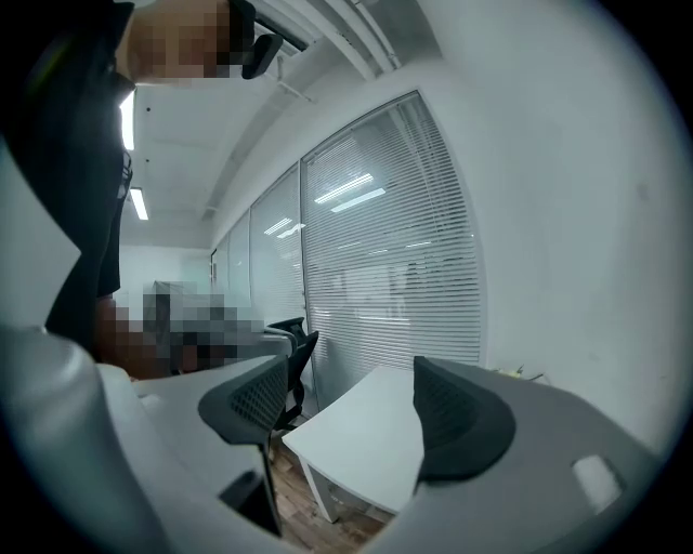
* **the black office chair at pixel (293, 347) distance from the spot at pixel (381, 177) (cm):** 103.4
* **lens-to-black office chair at pixel (293, 347) distance (cm):** 15.7
* **the spot at pixel (428, 351) to the spot at pixel (243, 255) straight line (cm):** 258.3
* **the spot at pixel (492, 231) to the spot at pixel (485, 238) straight line (cm):** 4.5
* **deeper object, the spot at pixel (485, 238) vs the spot at pixel (243, 255):** spot at pixel (243, 255)
* **the spot at pixel (381, 177) z distance from camera (cm):** 89.9
